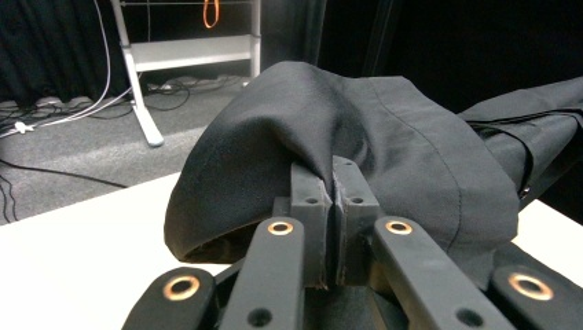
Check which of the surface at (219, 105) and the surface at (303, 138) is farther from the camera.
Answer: The surface at (219, 105).
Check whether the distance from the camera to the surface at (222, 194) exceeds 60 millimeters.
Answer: Yes.
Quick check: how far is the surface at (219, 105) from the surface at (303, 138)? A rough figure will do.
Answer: Roughly 1886 millimeters.
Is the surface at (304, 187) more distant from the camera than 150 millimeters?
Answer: No.
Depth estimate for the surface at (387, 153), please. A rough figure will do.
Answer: Roughly 147 millimeters.
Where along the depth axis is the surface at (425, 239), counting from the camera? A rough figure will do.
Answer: Roughly 66 millimeters.
